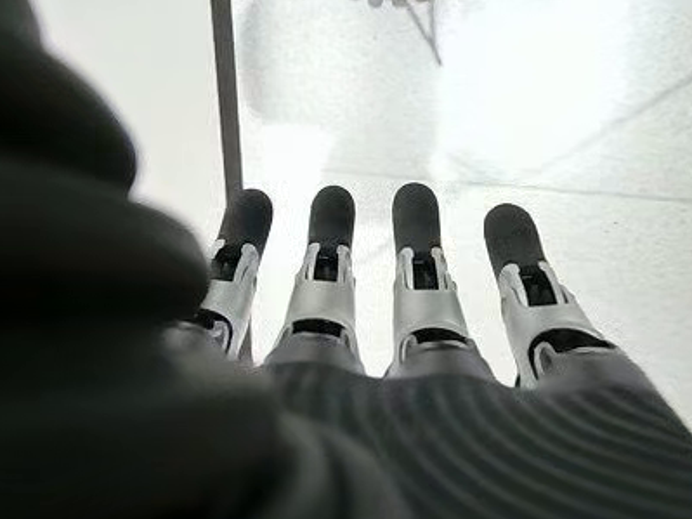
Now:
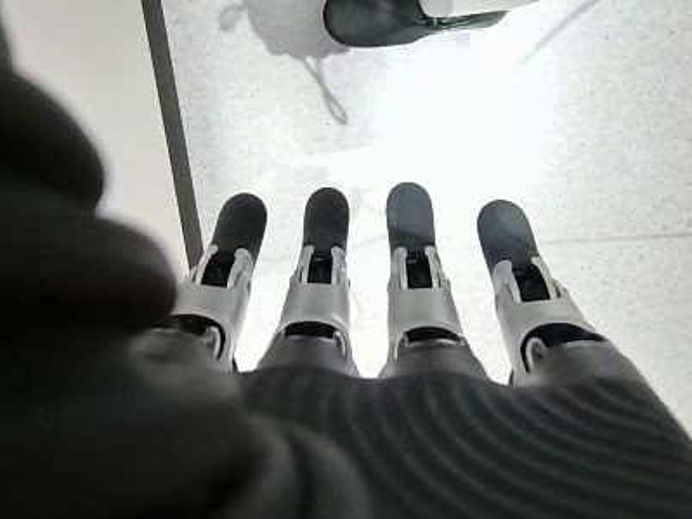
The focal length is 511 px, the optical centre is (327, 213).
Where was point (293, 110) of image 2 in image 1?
[343, 19]
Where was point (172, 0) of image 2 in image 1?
out of view
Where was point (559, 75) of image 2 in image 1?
[631, 12]
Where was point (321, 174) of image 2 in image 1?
[362, 90]
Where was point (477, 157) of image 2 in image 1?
[526, 92]
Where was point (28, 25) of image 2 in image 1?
out of view
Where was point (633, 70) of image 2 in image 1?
out of view
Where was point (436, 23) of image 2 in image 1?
out of view
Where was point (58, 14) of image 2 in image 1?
out of view
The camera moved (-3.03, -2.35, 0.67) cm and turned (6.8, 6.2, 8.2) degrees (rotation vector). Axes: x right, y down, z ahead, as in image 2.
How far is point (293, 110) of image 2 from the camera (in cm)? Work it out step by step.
Same point in image 1: (343, 19)
Lens distortion: small
With the camera's turn undone = (343, 19) rotated by (-6.8, -6.2, -8.2) degrees = (265, 88)
Disparity in x = 265 - 293 = -28 px
Pixels from centre = 265 - 327 = -62 px
Depth = (focal length * move right - pixels from centre * move ahead) / disparity = (511 * (-3.03) - (-62) * 0.67) / (-28) = (-1548.33 - (-41.54)) / (-28) = -1506.79 / (-28) = 53.8 cm
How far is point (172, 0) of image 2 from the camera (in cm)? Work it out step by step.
Same point in image 1: out of view, so can't triangulate
Estimated depth ~ 51.2 cm
